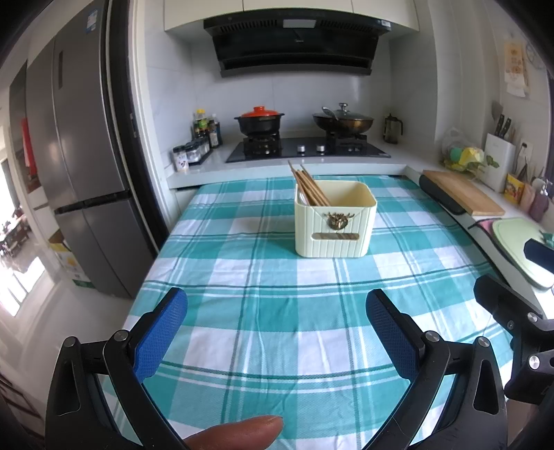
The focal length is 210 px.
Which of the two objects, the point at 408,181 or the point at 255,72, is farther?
the point at 255,72

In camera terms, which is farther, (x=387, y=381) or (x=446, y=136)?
(x=446, y=136)

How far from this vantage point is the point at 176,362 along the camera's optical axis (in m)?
0.263

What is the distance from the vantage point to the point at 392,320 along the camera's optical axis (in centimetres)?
7.7

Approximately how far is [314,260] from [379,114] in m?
1.233

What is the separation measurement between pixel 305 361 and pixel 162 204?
31.24 inches

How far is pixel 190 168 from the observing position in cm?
86.7

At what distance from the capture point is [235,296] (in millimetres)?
377

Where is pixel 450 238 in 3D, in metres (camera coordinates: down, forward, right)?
(0.025, 0.445, 0.485)

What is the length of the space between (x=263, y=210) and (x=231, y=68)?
0.927 metres

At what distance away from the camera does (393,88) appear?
994mm

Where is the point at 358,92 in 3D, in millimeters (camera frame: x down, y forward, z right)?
(-860, 1073, 525)

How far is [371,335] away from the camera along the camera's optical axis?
0.934ft

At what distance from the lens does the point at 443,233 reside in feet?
1.532

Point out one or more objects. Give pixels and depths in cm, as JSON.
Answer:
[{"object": "cream utensil box", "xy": [335, 221], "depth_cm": 38.7}, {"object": "table", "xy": [263, 332], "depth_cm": 31.3}]

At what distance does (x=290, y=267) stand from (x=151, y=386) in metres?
0.347

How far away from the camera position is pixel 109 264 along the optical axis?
1.013 metres

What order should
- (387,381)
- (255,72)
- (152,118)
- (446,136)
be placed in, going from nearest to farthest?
(387,381) → (152,118) → (446,136) → (255,72)
